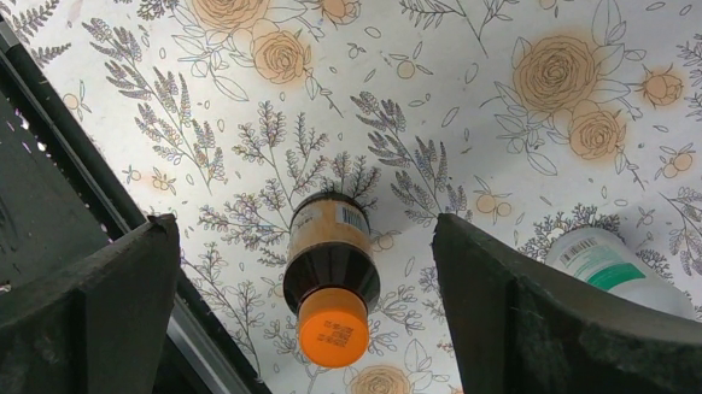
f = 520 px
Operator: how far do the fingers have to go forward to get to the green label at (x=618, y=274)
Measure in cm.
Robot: 4 cm
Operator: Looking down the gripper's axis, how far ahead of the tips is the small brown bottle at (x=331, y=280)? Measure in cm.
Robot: 2 cm
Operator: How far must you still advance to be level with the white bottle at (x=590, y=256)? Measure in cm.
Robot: 5 cm
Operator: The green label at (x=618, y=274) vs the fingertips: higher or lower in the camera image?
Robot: lower
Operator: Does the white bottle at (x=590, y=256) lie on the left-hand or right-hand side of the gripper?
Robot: right
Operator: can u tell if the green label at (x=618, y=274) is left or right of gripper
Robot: right
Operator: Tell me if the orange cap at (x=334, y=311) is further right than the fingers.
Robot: yep
